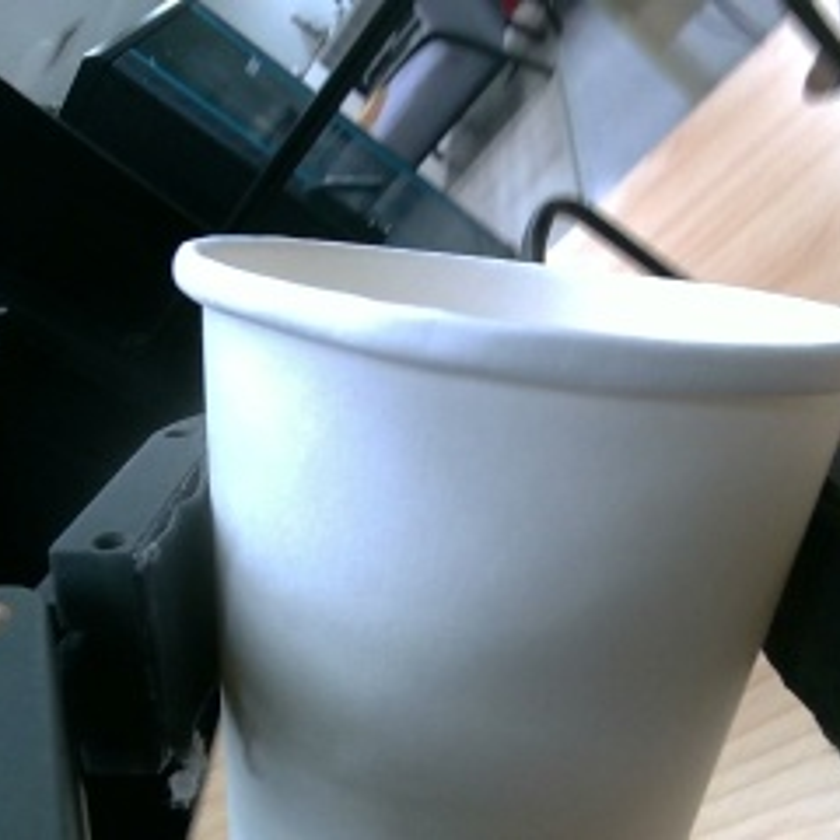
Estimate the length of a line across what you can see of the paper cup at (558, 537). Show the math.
Real size ≈ 5.3 cm
Opposite edges: (218, 537), (799, 537)
Apparent size = 799 - 218 = 581 px
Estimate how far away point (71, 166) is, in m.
1.231
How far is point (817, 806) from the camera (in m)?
0.194
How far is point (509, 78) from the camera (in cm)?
348.8
